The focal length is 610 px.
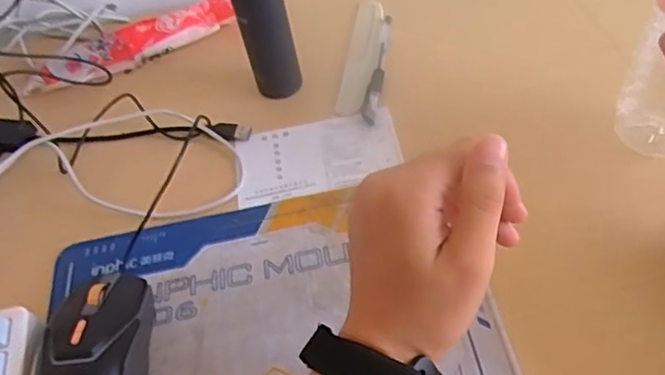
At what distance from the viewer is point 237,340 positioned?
15.96 inches

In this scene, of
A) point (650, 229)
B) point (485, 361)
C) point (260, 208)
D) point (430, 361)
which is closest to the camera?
point (430, 361)

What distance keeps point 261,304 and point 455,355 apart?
0.133 meters

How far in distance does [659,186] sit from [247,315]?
11.99 inches

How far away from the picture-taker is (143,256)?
1.505ft

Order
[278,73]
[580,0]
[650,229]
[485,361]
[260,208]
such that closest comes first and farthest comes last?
[485,361] < [650,229] < [260,208] < [278,73] < [580,0]

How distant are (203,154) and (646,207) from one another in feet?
1.129

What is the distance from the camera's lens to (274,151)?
0.513 meters

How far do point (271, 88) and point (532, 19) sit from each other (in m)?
0.266

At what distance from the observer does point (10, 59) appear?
62.0 cm

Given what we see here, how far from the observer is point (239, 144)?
520mm

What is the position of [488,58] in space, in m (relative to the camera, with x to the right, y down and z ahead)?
(0.145, -0.120, 0.558)

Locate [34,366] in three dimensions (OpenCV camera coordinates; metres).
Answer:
(-0.176, 0.107, 0.383)

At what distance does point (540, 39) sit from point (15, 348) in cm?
48.9

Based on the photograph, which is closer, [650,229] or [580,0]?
[650,229]

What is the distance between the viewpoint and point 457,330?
278 mm

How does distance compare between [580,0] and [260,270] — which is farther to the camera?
[580,0]

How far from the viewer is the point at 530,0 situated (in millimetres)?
619

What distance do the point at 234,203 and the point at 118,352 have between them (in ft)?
0.479

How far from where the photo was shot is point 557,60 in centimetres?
53.8

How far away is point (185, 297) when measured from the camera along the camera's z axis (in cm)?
43.1

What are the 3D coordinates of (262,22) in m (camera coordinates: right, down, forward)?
(-0.056, -0.135, 0.505)

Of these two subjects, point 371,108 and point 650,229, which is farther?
point 371,108
